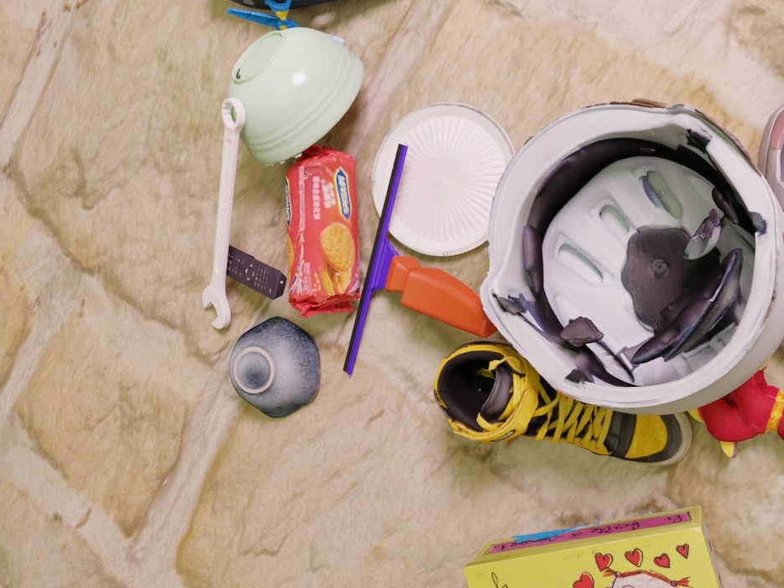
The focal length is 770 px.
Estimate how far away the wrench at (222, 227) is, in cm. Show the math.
Edge pixels: (231, 97), (215, 327)
Physical span across the view ≈ 24.2 cm
Apparent span = sqrt((231 - 215)^2 + (327 - 97)^2) = 231 px
Distance = focal length * physical span / apparent span = 770 * 24.2 / 231 = 80.7 cm
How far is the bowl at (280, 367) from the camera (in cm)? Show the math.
Edge pixels: (274, 317), (274, 418)
Physical span across the view ≈ 10.9 cm
Apparent span = 418 - 317 = 101 px
Distance = focal length * physical span / apparent span = 770 * 10.9 / 101 = 83.1 cm
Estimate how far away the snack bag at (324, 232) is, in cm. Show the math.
Edge pixels: (321, 147), (325, 313)
Physical span across the view ≈ 17.3 cm
Apparent span = sqrt((325 - 321)^2 + (313 - 147)^2) = 166 px
Distance = focal length * physical span / apparent span = 770 * 17.3 / 166 = 80.2 cm
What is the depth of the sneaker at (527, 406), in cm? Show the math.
Edge pixels: (437, 372), (685, 455)
Physical span across the view ≈ 23.6 cm
Apparent span = sqrt((685 - 437)^2 + (455 - 372)^2) = 262 px
Distance = focal length * physical span / apparent span = 770 * 23.6 / 262 = 69.4 cm
